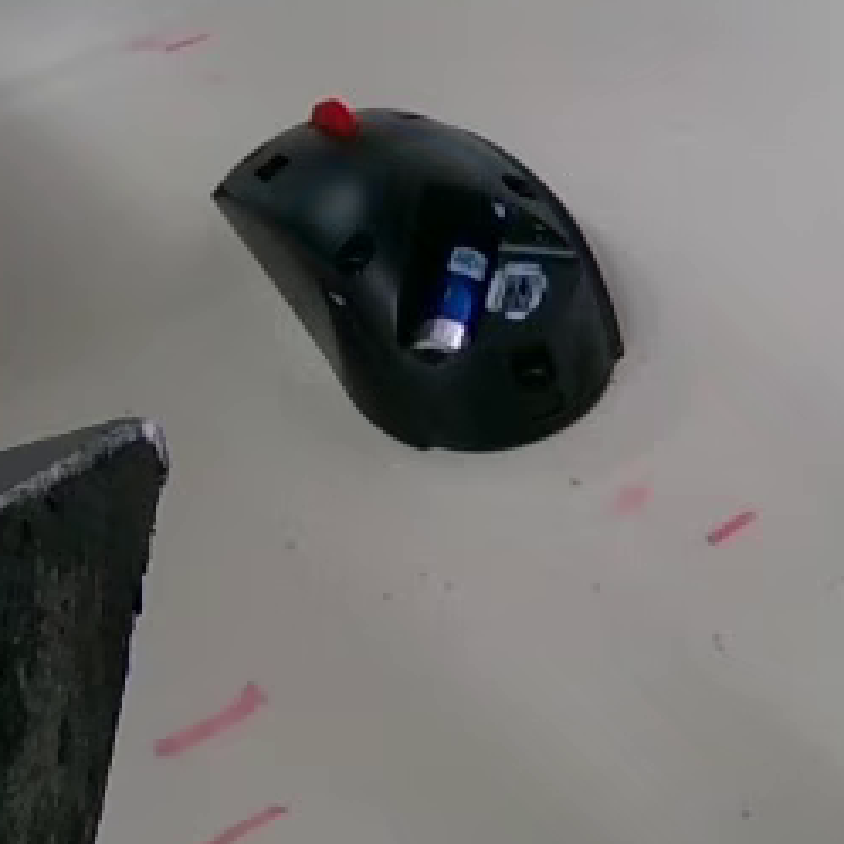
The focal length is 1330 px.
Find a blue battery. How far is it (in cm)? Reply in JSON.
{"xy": [459, 310], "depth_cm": 26.1}
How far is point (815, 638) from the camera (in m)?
0.229
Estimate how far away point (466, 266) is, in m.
0.265
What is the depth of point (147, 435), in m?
0.101
